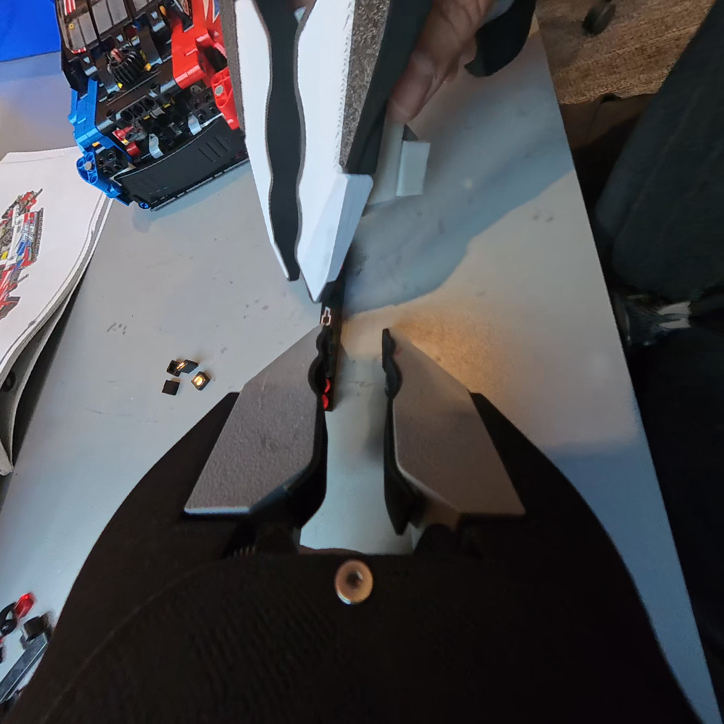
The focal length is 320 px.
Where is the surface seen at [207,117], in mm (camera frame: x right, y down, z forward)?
(-91, -144, 184)

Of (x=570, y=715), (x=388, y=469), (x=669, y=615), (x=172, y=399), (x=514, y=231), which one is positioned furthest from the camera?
(x=172, y=399)

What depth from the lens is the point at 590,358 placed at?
0.13m

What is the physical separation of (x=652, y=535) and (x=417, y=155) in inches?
6.49

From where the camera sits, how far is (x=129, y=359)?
0.662ft

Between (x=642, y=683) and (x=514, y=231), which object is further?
(x=514, y=231)

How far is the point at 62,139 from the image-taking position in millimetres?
294

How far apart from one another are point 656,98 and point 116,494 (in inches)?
11.94

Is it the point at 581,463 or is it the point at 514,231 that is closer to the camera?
the point at 581,463

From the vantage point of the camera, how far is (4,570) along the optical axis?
0.19 m

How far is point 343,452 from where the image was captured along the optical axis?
0.15m

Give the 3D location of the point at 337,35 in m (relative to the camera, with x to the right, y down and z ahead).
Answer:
(-0.007, -0.088, 0.085)

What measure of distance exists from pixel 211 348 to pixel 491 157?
18.4 cm

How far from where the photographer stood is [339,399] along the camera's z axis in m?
0.15

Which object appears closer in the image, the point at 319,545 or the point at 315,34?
the point at 315,34

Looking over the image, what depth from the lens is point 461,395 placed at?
0.307ft

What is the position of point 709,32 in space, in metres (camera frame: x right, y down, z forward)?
(0.104, -0.099, 0.096)

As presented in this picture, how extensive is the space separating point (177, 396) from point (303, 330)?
8.5 centimetres

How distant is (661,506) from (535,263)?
103 mm

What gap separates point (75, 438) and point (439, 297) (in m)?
0.24

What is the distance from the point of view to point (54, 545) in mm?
182

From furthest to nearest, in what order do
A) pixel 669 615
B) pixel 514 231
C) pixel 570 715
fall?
pixel 514 231 → pixel 669 615 → pixel 570 715

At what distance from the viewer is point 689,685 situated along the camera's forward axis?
0.10 meters
